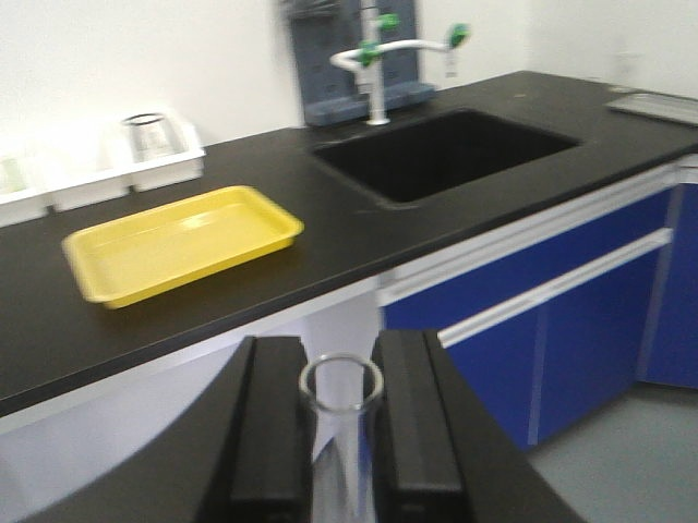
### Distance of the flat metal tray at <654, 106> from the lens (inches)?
about 52.2 inches

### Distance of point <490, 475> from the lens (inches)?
about 3.0 inches

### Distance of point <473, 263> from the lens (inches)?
about 37.5 inches

